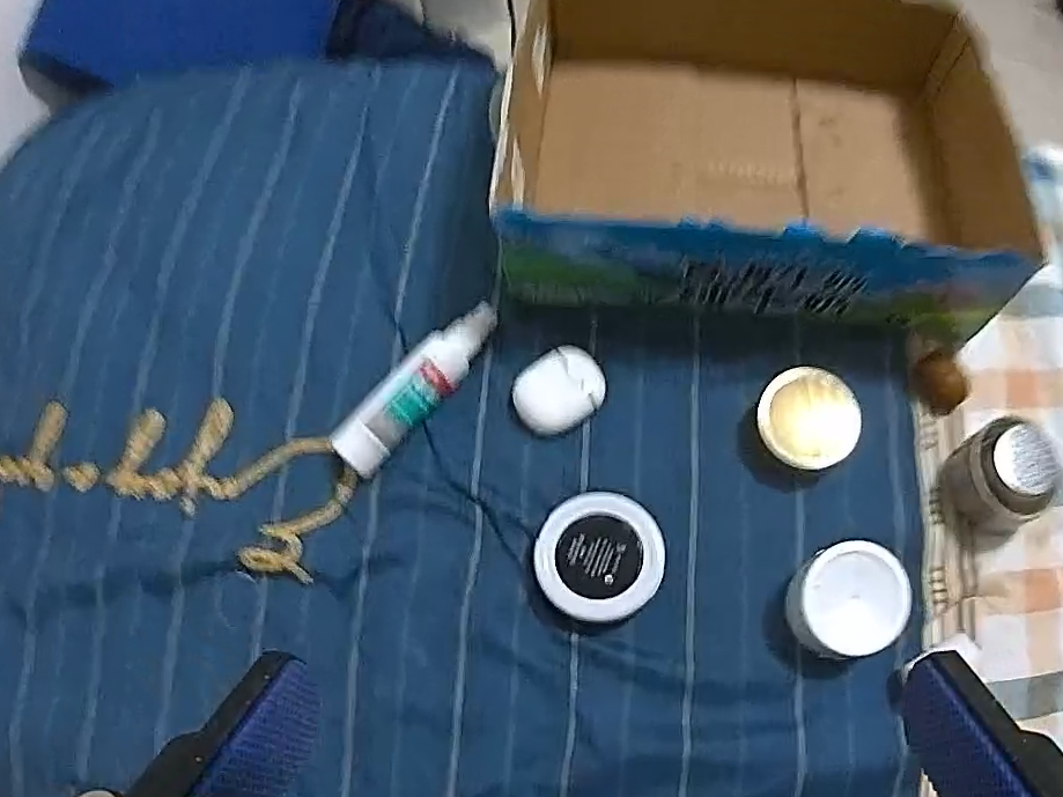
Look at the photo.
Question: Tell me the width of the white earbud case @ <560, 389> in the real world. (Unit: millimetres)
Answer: 59 millimetres

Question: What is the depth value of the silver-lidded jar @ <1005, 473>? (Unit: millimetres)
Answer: 385 millimetres

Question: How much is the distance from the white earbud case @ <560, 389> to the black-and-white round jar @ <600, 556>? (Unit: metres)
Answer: 0.104 metres

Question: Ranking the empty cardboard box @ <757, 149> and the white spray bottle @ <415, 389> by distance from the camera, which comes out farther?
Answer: the empty cardboard box

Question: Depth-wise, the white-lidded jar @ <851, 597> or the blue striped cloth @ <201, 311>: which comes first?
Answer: the white-lidded jar

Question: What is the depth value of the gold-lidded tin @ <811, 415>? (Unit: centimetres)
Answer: 41.8 centimetres

